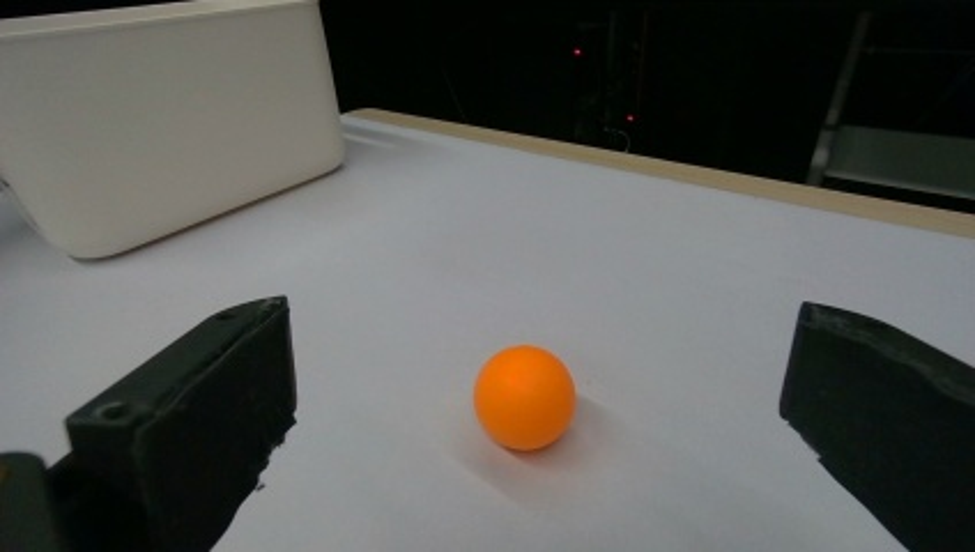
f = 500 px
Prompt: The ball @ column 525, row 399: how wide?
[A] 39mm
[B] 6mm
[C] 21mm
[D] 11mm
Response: A

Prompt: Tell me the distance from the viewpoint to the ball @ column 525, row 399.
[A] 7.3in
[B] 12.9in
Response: A

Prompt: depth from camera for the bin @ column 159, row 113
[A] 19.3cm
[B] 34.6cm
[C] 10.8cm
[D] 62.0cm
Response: B

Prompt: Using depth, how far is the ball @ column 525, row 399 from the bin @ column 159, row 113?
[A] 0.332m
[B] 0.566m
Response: A

